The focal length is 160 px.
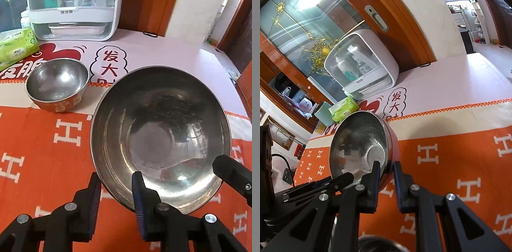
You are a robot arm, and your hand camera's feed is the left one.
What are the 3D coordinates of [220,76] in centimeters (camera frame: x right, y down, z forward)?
(31.3, -16.5, 43.7)

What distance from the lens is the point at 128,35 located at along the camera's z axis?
0.46m

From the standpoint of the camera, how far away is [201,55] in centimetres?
48.9

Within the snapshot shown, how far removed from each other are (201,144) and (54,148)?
208mm

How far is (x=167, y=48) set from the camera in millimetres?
457

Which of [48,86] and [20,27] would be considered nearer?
[48,86]

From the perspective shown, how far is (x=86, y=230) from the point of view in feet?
0.20

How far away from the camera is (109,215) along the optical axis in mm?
195

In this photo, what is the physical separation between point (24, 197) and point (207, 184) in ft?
0.78

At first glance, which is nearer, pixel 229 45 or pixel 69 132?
pixel 69 132

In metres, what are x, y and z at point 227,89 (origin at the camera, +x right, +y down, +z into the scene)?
(0.317, -0.118, 0.409)

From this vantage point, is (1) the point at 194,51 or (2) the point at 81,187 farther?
(1) the point at 194,51

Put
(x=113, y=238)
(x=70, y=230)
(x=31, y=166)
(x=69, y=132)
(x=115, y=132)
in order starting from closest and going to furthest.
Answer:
(x=70, y=230) → (x=115, y=132) → (x=113, y=238) → (x=31, y=166) → (x=69, y=132)

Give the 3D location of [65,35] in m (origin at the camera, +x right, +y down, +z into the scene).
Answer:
(-0.169, -0.267, 0.385)

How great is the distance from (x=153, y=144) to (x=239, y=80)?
218.2cm

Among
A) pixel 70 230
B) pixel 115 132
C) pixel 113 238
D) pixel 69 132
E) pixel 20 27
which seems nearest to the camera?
pixel 70 230

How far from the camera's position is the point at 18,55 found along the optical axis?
12.18 inches

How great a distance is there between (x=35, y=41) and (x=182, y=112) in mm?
398

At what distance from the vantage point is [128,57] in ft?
1.27

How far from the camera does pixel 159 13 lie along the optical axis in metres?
0.43

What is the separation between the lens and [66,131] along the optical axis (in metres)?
0.25

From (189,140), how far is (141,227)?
0.341 feet

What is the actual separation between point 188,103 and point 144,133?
0.173ft
